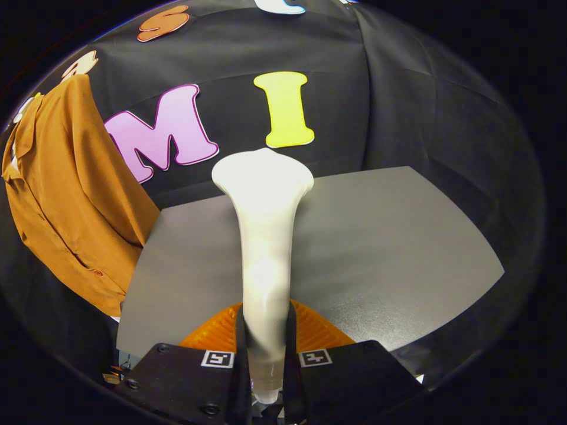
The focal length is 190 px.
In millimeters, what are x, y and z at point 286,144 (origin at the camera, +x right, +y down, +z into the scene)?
(14, -265, 625)

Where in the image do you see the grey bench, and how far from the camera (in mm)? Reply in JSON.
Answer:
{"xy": [387, 248], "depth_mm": 194}

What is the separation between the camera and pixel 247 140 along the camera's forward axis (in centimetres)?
58.2

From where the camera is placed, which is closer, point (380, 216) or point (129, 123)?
point (380, 216)

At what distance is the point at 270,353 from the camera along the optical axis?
0.095 meters

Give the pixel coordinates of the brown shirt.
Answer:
[74,200]

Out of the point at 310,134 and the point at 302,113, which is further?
the point at 310,134

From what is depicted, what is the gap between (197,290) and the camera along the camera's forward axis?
0.184 m

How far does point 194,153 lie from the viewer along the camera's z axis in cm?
55.7

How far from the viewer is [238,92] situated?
46.4 centimetres

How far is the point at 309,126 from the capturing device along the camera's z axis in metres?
0.595

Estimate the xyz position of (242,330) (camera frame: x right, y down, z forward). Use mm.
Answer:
(-22, 77, 89)

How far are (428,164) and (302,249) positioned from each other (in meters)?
0.615

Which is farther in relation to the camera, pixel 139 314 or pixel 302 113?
pixel 302 113

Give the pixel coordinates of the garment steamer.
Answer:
(263, 236)

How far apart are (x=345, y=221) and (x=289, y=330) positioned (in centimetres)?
18.0

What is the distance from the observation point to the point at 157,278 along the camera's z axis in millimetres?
199

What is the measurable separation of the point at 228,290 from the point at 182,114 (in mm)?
576

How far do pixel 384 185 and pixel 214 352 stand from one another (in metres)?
0.328

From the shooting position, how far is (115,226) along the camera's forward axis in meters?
0.201
